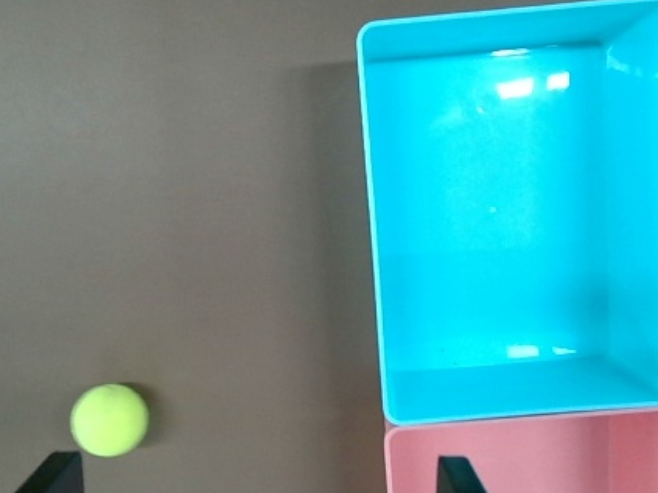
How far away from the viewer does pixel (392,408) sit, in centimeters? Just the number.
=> 51.4
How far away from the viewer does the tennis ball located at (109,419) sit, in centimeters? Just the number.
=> 55.0
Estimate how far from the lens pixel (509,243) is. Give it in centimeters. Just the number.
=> 58.0
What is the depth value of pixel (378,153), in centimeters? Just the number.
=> 56.7
